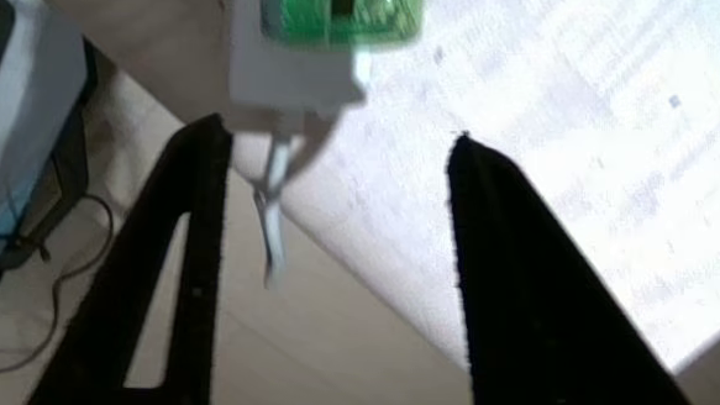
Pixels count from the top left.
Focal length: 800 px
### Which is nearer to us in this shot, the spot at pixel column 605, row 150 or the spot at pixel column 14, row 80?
spot at pixel column 605, row 150

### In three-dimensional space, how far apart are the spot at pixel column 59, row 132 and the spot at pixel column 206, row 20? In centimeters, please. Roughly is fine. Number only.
61

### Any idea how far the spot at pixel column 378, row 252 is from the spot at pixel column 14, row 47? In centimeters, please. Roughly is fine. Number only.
61

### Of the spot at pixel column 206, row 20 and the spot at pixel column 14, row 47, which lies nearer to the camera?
spot at pixel column 206, row 20

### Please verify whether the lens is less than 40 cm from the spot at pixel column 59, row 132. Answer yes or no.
No.

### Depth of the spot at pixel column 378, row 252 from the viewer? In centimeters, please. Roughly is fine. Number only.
32

